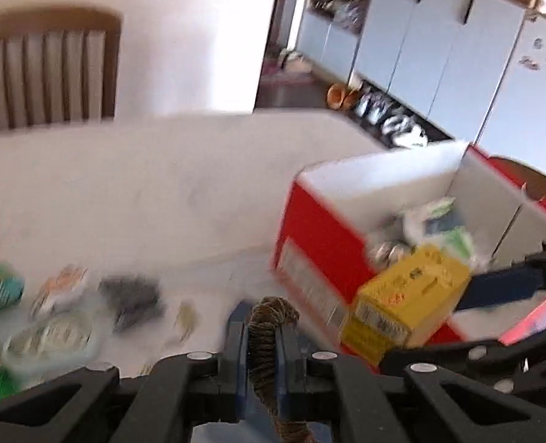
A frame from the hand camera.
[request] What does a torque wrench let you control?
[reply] How tightly a bolt is turned
[request] Report the depth value at the red-and-white box at (326, 240).
[reply] 37.0 centimeters.
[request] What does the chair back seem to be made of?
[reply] Brown wood
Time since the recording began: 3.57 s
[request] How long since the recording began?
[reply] 3.57 s
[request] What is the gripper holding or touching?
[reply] It seems to be touching or holding a small yellow box-like item.
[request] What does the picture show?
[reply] A dark gripper is at a light-coloured table with a small yellow item beside an open red and white box, some blurry small objects on the left and a wooden chair behind.
